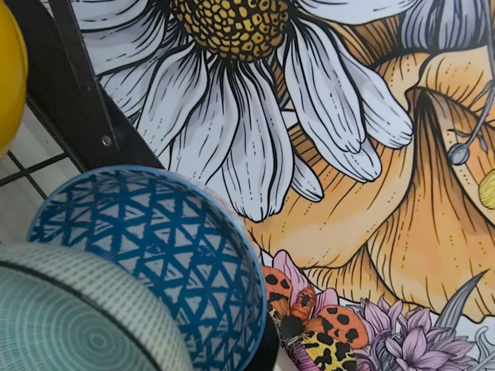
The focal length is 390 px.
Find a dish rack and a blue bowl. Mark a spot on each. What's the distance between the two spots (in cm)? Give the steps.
Dish rack: pixel (86, 136), depth ≈ 23.0 cm
Blue bowl: pixel (129, 213), depth ≈ 21.7 cm
Gap across the image ≈ 5.3 cm
Depth gap = 23.0 - 21.7 = 1.3 cm
Distance = √(gap across the image² + depth gap²) = √(5.3² + 1.3²) = 5.5 cm
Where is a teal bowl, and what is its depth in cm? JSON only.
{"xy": [12, 338], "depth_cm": 16.5}
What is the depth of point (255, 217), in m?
0.348
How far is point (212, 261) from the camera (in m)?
0.227
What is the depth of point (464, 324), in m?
0.347
